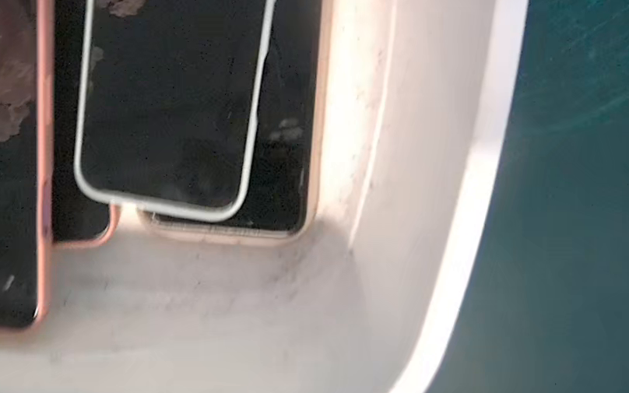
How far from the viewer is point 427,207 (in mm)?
184

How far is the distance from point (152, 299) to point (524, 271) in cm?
16.5

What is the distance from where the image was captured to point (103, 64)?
19.5 cm

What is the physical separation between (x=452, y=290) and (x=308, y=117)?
0.088 meters

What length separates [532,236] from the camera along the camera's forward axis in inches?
10.32

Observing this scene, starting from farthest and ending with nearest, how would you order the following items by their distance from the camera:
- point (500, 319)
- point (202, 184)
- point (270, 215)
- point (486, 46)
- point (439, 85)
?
point (500, 319), point (270, 215), point (202, 184), point (439, 85), point (486, 46)

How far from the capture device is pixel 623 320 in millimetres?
275

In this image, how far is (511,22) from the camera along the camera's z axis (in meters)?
0.164

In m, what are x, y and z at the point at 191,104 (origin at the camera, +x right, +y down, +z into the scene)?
(-0.049, -0.034, 0.201)

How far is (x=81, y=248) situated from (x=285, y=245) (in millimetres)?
95

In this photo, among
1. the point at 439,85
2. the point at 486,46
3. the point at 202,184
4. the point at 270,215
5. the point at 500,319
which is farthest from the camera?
the point at 500,319

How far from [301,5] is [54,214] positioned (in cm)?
13.4

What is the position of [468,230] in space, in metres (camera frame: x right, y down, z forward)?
(0.042, 0.009, 0.172)

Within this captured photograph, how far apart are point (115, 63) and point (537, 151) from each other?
181mm

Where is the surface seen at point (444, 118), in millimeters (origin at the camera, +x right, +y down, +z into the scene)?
(38, -23, 182)

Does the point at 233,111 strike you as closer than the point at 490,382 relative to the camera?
Yes

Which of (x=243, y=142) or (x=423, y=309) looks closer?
(x=423, y=309)

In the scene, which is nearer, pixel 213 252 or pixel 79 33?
pixel 79 33

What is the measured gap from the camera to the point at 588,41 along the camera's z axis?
9.82 inches

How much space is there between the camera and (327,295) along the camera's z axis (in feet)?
0.750

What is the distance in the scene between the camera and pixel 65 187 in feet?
0.691

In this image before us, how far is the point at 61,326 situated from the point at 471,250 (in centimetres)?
15.7

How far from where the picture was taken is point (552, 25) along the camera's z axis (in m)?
0.246
